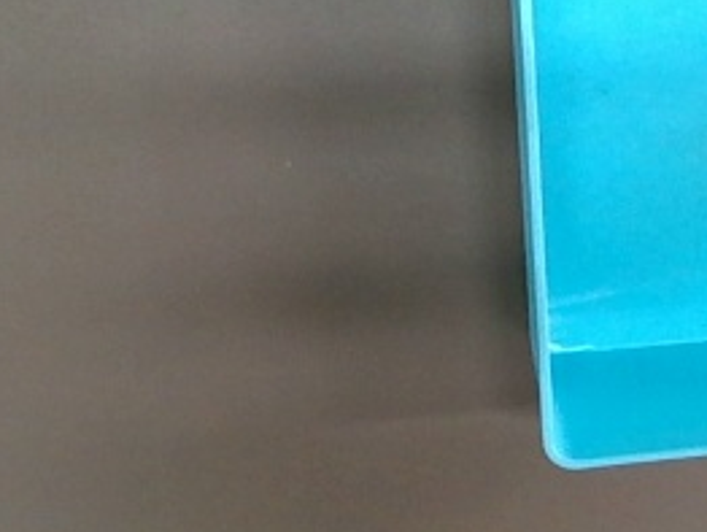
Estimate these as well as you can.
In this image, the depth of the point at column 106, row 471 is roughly 58.0 centimeters.
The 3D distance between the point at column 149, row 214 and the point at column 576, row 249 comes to 21.9 centimeters.
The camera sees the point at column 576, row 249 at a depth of 53.6 centimeters.
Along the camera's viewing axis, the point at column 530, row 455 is 57.4 centimeters out.
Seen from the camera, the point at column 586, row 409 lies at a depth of 50.3 centimeters.
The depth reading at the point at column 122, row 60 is 51.1 centimeters.
